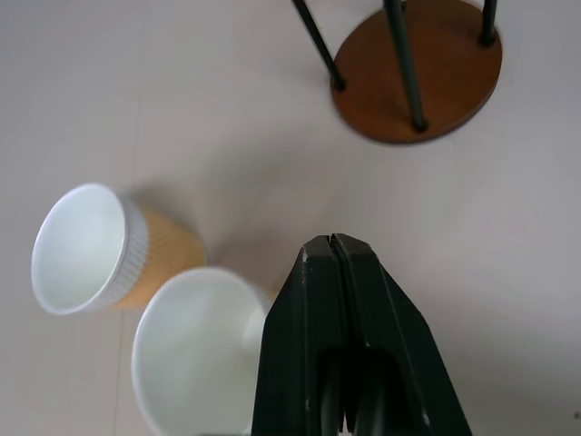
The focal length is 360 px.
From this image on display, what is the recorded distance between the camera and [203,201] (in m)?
0.279

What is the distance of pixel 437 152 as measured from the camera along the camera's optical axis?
0.213 m

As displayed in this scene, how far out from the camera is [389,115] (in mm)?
224

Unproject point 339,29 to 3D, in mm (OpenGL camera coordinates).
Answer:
(36, 137, -257)

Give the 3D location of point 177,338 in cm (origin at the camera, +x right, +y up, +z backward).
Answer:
(-5.6, -5.9, -17.8)

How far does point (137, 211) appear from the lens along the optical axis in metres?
0.200

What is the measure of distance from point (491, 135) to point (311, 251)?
0.568ft

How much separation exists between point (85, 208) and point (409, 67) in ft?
0.671

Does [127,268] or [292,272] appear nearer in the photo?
[292,272]

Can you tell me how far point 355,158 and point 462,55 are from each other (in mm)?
87

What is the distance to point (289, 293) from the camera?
0.070 meters

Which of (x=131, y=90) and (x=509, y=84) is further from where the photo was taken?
(x=131, y=90)

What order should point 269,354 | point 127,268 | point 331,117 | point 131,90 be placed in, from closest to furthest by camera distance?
point 269,354, point 127,268, point 331,117, point 131,90

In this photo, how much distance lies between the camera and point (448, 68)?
213 millimetres

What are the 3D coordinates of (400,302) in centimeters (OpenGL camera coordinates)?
(2.1, -1.6, -6.7)

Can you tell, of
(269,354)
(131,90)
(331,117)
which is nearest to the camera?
(269,354)

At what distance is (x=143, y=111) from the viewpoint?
330 mm

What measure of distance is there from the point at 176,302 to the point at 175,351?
25 mm

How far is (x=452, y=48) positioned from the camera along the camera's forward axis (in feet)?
0.703

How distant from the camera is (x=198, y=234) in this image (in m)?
0.275

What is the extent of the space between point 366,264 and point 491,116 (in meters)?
0.178

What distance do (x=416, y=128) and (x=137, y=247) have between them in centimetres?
17.5

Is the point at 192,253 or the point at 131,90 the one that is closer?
the point at 192,253
